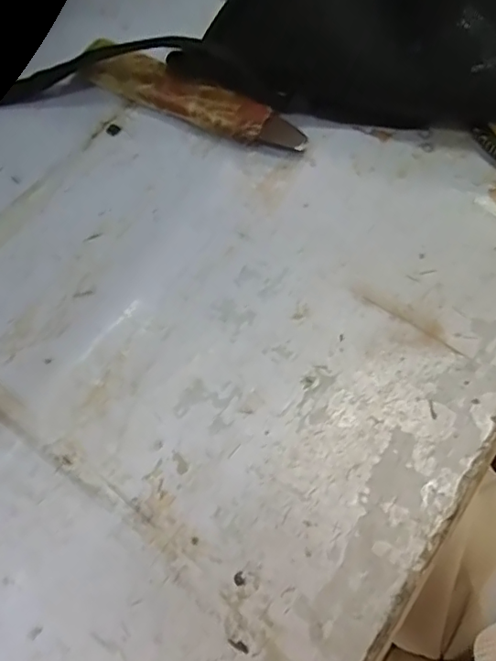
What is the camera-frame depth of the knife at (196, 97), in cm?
37.3
